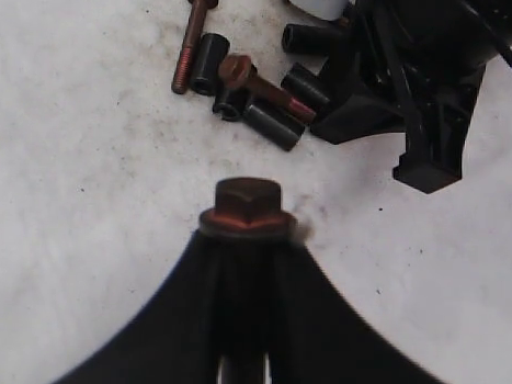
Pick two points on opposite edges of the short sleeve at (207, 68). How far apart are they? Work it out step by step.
True span ≈ 3.7 cm
Edge pixels: (200, 93), (217, 34)
Span in the image = √((217 - 200)² + (93 - 34)²) = 61 px
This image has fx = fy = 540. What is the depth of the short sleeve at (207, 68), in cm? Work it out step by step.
Depth = focal length · true span / span in the image = 540 · 3.7 / 61 = 32.8 cm
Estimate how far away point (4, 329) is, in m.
0.236
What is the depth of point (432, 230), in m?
0.318
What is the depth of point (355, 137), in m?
0.313
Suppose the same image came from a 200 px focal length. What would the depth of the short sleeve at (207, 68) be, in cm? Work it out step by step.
Depth = focal length · true span / span in the image = 200 · 3.7 / 61 = 12.1 cm
